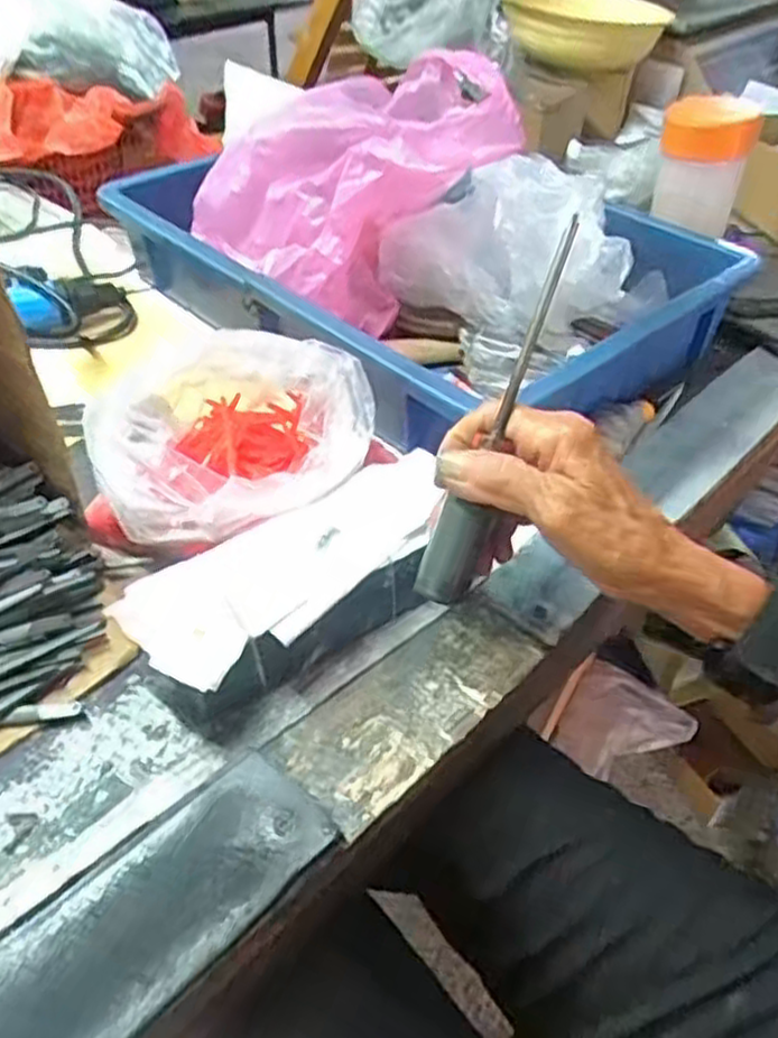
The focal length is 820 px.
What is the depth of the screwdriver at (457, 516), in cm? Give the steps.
Edge pixels: (579, 218), (420, 593)
Real span across the line of sight ≈ 17.9 cm
Apparent span = √((579 − 420)² + (593 − 218)²) = 407 px
Depth = focal length × real span / apparent span = 820 × 17.9 / 407 = 36.1 cm
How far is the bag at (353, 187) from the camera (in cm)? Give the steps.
Edge pixels: (474, 51), (296, 294)
Real span across the line of sight ≈ 20.3 cm
Apparent span = √((474 − 296)² + (294 − 51)²) = 301 px
Depth = focal length × real span / apparent span = 820 × 20.3 / 301 = 55.3 cm
